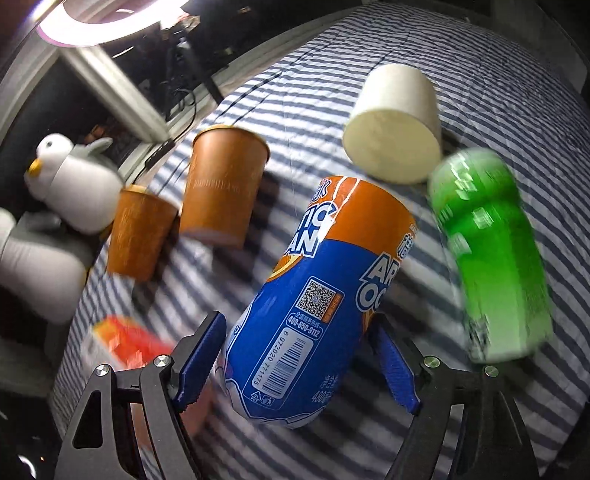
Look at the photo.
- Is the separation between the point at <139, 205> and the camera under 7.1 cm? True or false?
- False
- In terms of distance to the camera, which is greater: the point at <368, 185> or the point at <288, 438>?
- The point at <288, 438>
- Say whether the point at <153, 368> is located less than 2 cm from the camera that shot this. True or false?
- False
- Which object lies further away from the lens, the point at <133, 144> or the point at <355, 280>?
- The point at <133, 144>
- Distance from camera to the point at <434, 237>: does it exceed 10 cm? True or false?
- True
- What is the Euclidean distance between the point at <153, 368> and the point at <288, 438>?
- 12.2 cm
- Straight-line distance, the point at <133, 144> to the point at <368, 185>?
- 48.1 cm
